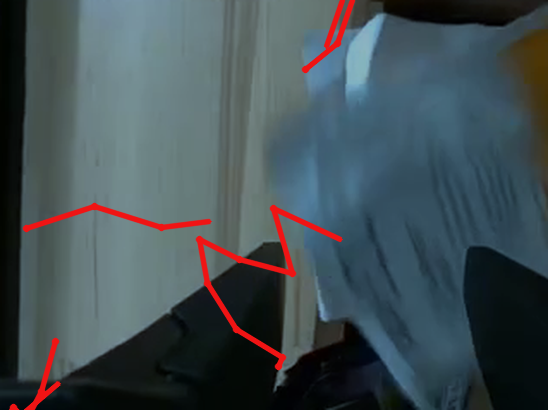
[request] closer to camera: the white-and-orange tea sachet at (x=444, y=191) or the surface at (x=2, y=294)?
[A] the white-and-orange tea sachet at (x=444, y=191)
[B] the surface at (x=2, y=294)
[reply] [A]
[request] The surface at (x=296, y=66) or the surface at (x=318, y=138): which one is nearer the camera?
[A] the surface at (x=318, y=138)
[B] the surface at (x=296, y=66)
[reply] [A]
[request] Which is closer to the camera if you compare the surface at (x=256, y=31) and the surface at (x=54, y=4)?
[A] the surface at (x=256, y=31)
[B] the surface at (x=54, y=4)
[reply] [A]
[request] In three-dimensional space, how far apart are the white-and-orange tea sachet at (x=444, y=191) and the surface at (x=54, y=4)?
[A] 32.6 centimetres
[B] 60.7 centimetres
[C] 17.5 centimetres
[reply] [C]
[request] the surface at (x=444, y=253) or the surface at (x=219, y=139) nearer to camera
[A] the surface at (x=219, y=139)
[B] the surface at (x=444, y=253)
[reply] [B]
